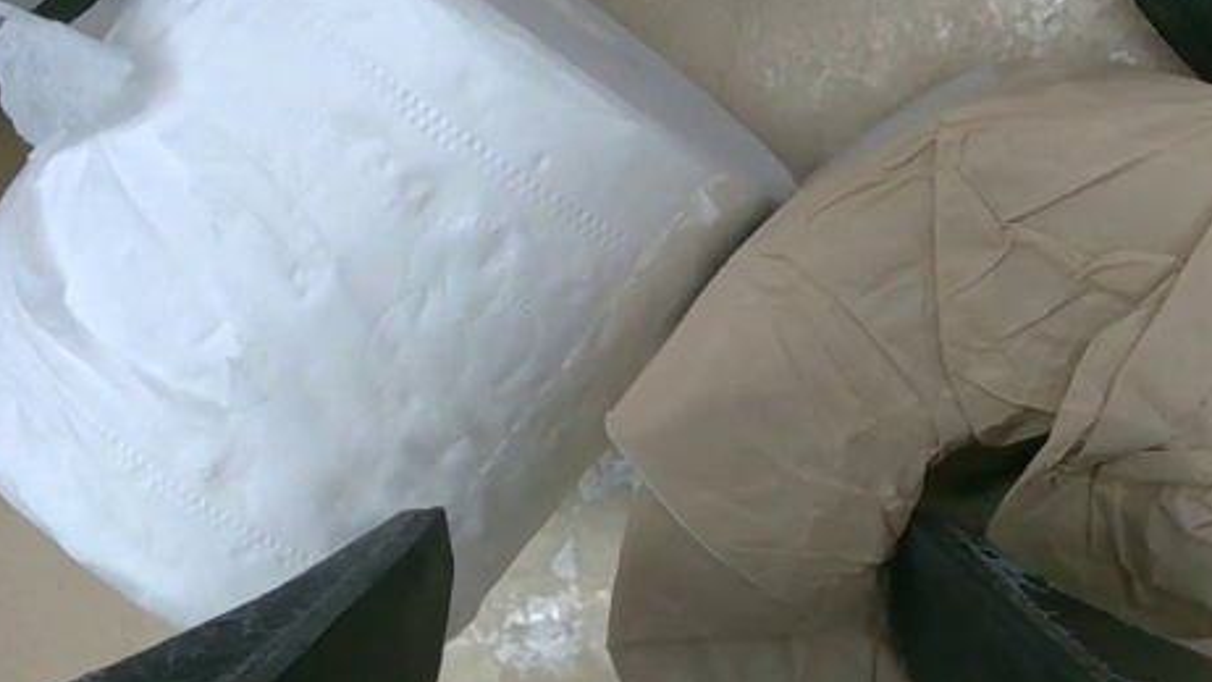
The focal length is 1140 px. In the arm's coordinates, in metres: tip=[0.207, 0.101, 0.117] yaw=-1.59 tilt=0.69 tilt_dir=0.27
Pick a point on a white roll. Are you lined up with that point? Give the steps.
White roll: pixel (384, 200)
Where the gripper would land if it went straight down: (668, 528)
Offset right in the picture ≈ -0.038 m
Offset up in the picture ≈ 0.041 m
Picture right, in the arm's axes = (cos(yaw), sin(yaw)) = (cos(-1.59), sin(-1.59)) = (-0.019, -1.000)
Picture up, in the arm's axes = (-sin(yaw), cos(yaw)) = (1.000, -0.019)
Move = offset right · picture right + offset up · picture up = -0.038 · (-0.019, -1.000) + 0.041 · (1.000, -0.019) = (0.042, 0.037) m
New position = tip + move = (0.207, 0.101) + (0.042, 0.037) = (0.249, 0.138) m
Distance to move = √(0.042² + 0.037²) = 0.056 m
Lined up (within 0.02 m)? 0.056 ≥ 0.02, so no
